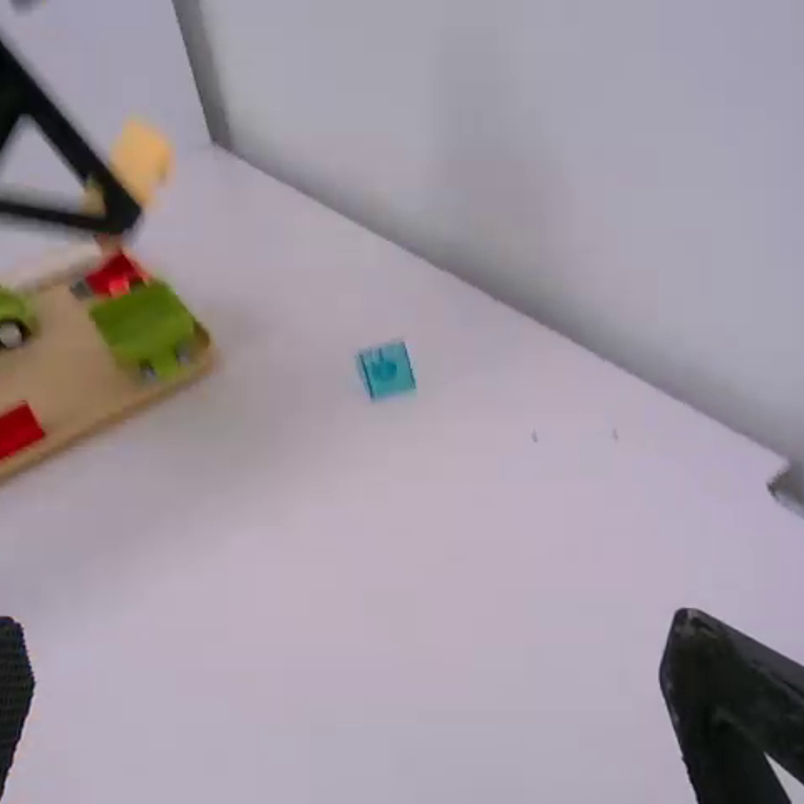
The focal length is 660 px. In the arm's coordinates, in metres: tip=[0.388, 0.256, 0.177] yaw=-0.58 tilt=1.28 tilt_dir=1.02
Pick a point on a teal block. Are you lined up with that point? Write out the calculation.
Teal block: at (387, 371)
Where the gripper would land if lowered straight down: below the picture
Error right in the picture ≈ 0.007 m
Error up in the picture ≈ 0.305 m
Picture right, in the arm's axes = (cos(yaw), sin(yaw)) = (cos(-0.58), sin(-0.58)) = (0.836, -0.548)
Picture up, in the arm's axes = (-sin(yaw), cos(yaw)) = (0.548, 0.836)
Move = error right × picture right + error up × picture up = 0.007 × (0.836, -0.548) + 0.305 × (0.548, 0.836) = (0.173, 0.251) m
New position = tip + move = (0.388, 0.256) + (0.173, 0.251) = (0.561, 0.507) m
Distance to move = √(0.173² + 0.251²) = 0.305 m
Lined up (within 0.02 m)? 0.305 ≥ 0.02, so no
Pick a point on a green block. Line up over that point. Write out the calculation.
Green block: at (146, 327)
Where the gripper would land if lowered straight down: below the picture
Error right in the picture ≈ -0.166 m
Error up in the picture ≈ 0.352 m
Picture right, in the arm's axes = (cos(yaw), sin(yaw)) = (cos(-0.58), sin(-0.58)) = (0.836, -0.548)
Picture up, in the arm's axes = (-sin(yaw), cos(yaw)) = (0.548, 0.836)
Move = error right × picture right + error up × picture up = -0.166 × (0.836, -0.548) + 0.352 × (0.548, 0.836) = (0.054, 0.385) m
New position = tip + move = (0.388, 0.256) + (0.054, 0.385) = (0.442, 0.641) m
Distance to move = √(0.054² + 0.385²) = 0.389 m
Already lined up (within 0.02 m)? 0.389 ≥ 0.02, so no
